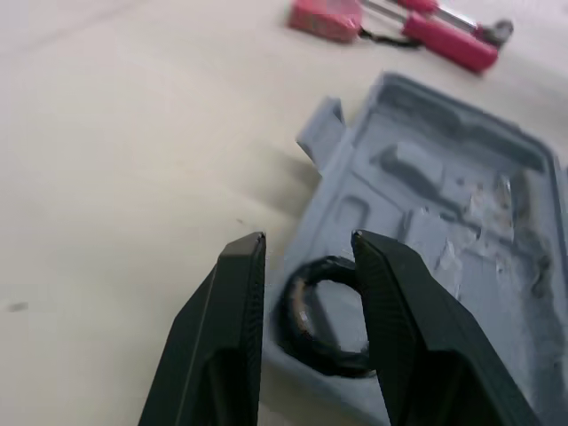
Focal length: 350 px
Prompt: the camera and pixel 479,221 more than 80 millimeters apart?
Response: Yes

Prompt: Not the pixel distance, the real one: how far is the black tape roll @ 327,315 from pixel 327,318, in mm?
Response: Roughly 1 millimeter

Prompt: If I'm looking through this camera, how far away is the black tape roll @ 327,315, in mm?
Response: Roughly 121 millimeters

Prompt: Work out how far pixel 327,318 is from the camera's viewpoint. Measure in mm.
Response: Roughly 120 millimeters

